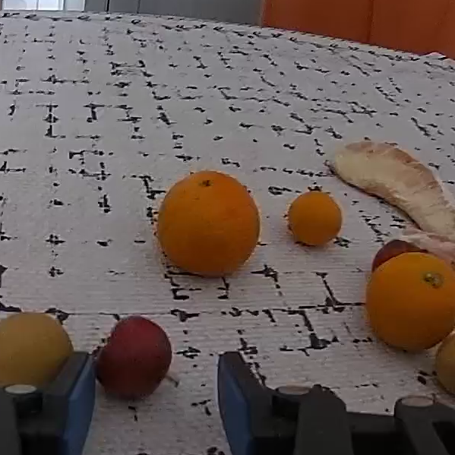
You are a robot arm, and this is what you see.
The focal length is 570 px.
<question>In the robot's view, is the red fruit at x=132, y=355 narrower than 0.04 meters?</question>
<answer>yes</answer>
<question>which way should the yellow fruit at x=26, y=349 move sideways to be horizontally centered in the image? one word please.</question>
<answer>right</answer>
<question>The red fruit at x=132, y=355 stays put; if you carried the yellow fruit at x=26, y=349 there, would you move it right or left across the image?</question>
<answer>right</answer>
